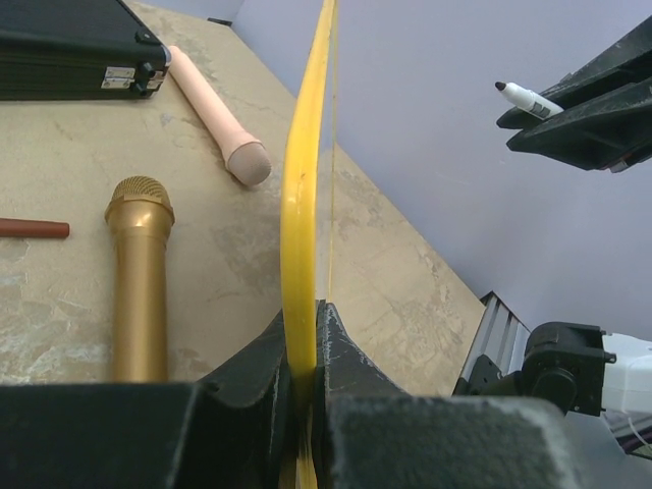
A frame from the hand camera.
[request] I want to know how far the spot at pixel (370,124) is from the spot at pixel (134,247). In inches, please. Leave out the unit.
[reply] 21.1
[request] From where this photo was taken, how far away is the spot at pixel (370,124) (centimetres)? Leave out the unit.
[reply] 72.1
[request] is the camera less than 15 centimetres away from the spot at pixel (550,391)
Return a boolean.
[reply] false
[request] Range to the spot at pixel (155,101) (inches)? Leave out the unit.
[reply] 18.2
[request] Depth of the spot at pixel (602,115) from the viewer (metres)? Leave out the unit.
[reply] 0.227
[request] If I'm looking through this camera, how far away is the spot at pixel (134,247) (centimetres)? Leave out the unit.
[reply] 28.0
